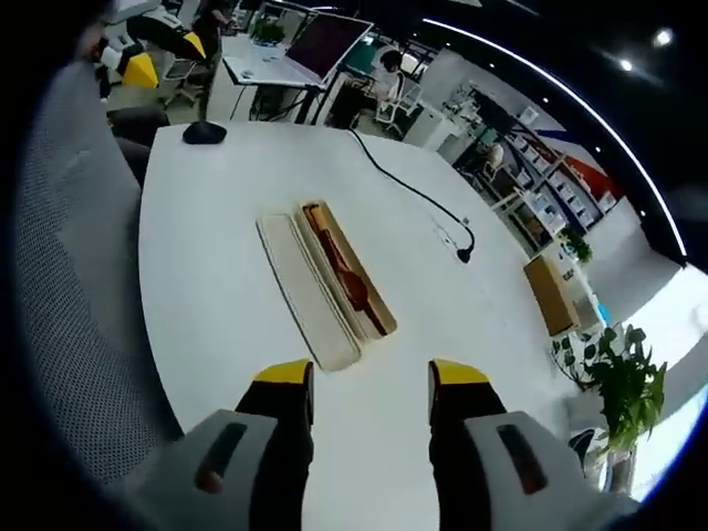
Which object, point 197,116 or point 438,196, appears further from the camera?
point 197,116

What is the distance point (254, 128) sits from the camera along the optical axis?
467 mm

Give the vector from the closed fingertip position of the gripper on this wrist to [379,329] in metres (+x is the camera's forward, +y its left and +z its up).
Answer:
(0.161, -0.006, -0.034)

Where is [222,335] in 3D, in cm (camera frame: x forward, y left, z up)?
(20.4, 15.1, -8.1)

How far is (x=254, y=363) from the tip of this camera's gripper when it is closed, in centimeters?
15.8

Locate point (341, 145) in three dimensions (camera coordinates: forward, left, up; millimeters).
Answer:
(602, 70, 320)

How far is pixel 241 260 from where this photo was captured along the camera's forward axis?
0.881 feet

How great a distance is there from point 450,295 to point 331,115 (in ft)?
7.739

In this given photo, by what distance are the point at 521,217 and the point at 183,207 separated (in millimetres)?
5579

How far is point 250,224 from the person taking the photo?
307mm

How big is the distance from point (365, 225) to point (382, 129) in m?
3.405

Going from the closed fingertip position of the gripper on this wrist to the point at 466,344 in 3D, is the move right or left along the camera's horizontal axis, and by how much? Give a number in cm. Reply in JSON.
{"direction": "right", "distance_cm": 16.4}

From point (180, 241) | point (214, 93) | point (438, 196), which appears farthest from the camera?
point (214, 93)

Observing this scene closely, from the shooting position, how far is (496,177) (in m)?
4.837

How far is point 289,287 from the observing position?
0.280 metres

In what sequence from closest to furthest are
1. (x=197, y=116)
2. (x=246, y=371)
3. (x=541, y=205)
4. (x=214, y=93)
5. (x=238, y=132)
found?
1. (x=246, y=371)
2. (x=238, y=132)
3. (x=214, y=93)
4. (x=197, y=116)
5. (x=541, y=205)

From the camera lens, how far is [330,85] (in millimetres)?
1540

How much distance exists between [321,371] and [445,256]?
0.372 m

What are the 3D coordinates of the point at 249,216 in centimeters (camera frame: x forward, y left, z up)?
(31.3, 17.4, 6.4)

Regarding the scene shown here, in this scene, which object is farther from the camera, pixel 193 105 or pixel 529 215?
pixel 529 215

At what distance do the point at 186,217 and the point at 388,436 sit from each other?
0.390 metres

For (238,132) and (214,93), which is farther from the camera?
(214,93)

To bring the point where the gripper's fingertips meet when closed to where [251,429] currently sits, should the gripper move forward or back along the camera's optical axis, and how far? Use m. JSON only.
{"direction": "back", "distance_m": 0.077}

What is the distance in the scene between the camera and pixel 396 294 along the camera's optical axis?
14.19 inches

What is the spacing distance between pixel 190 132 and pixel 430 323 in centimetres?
58.7

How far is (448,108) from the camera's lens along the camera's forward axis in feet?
13.933

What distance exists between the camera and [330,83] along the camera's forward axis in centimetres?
152.5
